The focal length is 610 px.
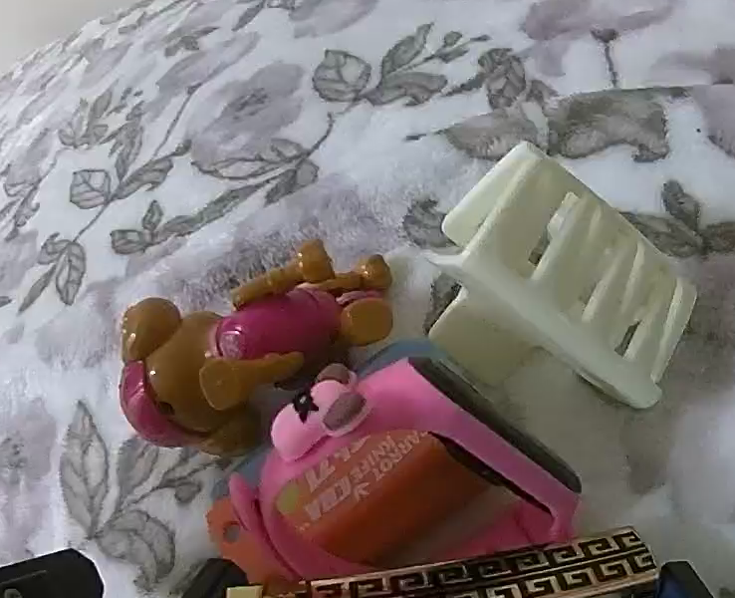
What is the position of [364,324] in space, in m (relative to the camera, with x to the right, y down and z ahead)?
(-0.001, 0.006, 0.145)

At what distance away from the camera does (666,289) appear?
0.115m

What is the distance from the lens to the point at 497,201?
0.108 metres

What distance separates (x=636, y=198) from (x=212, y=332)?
120 mm

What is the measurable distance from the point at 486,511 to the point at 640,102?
125mm

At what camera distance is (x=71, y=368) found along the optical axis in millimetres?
215

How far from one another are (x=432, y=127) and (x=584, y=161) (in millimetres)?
58

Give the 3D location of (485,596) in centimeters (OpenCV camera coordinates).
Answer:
(1.9, 5.0, 9.3)

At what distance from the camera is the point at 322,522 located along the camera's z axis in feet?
0.400

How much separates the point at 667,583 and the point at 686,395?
50 millimetres

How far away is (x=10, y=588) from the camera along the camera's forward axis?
4.38 inches

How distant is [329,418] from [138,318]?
7.9 cm

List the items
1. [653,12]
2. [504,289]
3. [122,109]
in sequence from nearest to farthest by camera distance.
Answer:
[504,289] → [653,12] → [122,109]

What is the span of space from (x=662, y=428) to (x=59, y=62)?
1.838ft

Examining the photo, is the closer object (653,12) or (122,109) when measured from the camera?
(653,12)

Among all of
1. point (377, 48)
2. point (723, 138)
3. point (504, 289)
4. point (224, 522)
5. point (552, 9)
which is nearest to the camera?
point (504, 289)

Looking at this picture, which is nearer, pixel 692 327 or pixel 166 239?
pixel 692 327

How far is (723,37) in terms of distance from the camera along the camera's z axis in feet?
0.598

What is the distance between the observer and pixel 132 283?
20.5 cm

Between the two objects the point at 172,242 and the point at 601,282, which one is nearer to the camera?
the point at 601,282

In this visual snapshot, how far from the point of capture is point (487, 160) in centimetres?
17.7

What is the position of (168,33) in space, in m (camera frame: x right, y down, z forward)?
(-0.138, -0.185, 0.379)

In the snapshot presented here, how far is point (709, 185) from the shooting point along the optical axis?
0.152 metres
